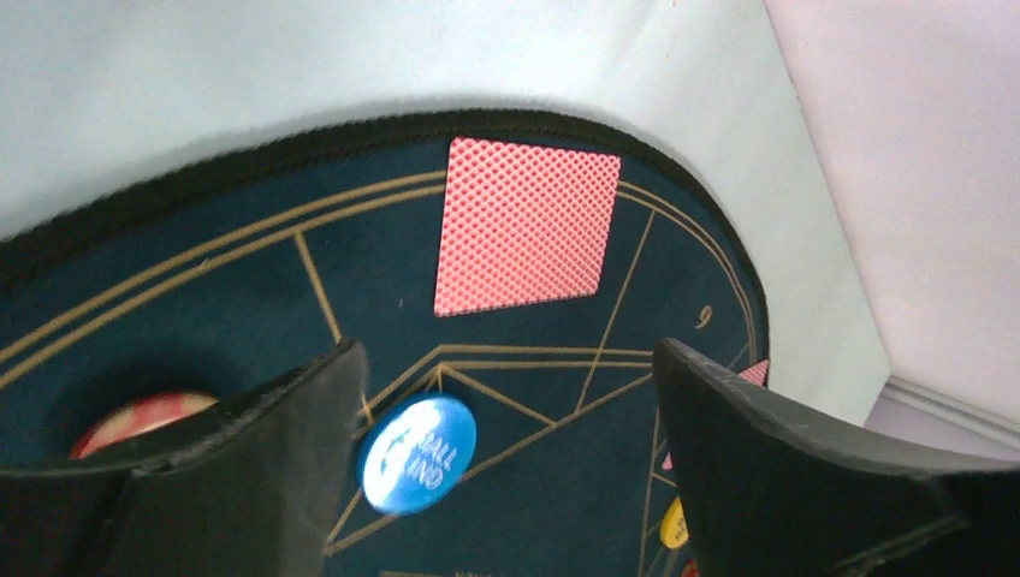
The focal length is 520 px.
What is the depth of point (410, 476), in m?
0.201
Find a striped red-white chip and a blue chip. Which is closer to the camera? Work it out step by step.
Striped red-white chip: at (136, 417), depth ≈ 13.1 cm
Blue chip: at (419, 441), depth ≈ 19.8 cm
Compare the depths: 13.1 < 19.8
Closer: striped red-white chip
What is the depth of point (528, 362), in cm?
23.0
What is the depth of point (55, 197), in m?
0.117
